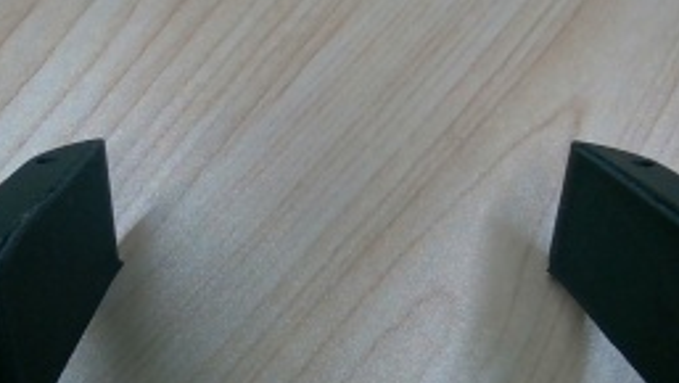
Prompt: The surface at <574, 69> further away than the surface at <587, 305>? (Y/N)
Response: Y

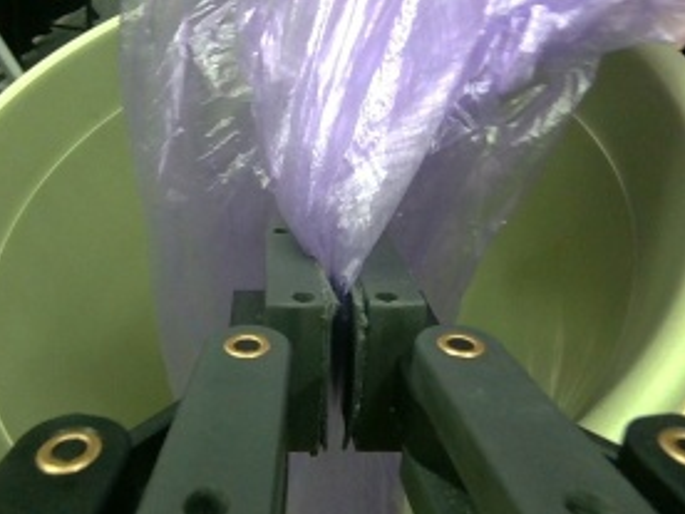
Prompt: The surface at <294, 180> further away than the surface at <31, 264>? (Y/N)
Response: N

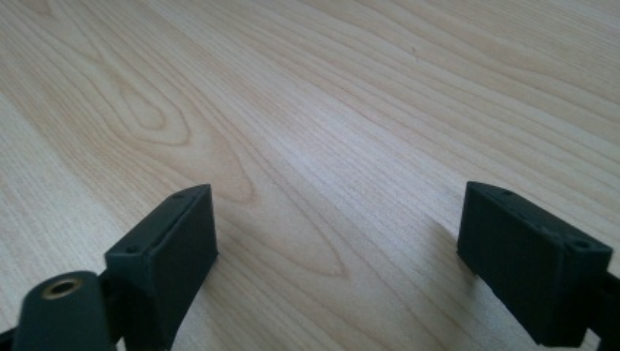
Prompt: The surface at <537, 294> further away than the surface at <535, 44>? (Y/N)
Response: N

